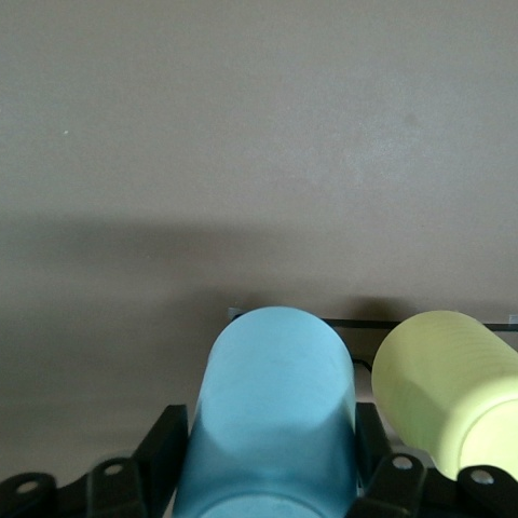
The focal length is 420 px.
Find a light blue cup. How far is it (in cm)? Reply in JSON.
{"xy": [271, 448], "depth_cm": 11.9}
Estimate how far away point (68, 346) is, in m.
0.29
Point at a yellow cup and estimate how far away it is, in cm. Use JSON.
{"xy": [461, 398], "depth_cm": 16.7}
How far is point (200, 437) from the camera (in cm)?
13.1
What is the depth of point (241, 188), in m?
0.28
